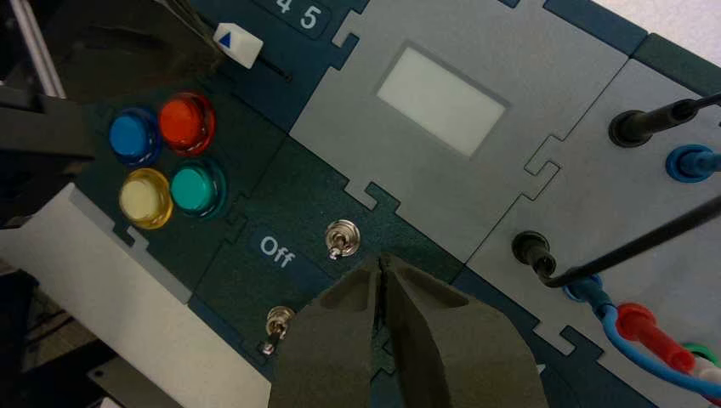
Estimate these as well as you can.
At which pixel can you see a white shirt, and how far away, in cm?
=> No white shirt in view, so I can't say.
Which is farther from the spot the photo was taken from, the top switch or the point at <528, 128>? Use a full sentence.
=> Between the top switch and the point at <528, 128>, the object deeper in the scene is the top switch.
